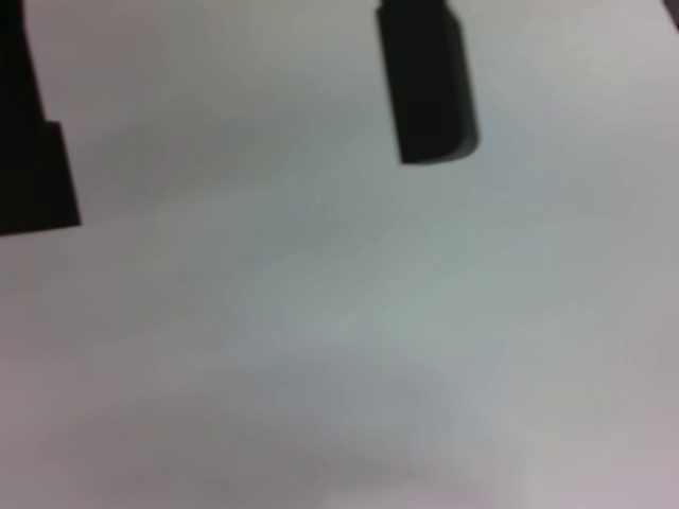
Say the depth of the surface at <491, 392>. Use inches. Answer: 8.8
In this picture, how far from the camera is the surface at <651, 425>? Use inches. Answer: 8.6
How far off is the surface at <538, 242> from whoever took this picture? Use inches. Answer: 9.4
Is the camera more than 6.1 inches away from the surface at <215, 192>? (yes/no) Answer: yes
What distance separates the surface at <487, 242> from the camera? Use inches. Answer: 9.4
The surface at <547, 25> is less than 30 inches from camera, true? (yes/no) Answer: yes
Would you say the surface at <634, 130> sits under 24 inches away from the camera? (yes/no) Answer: yes
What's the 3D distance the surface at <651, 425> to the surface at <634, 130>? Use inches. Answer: 4.3
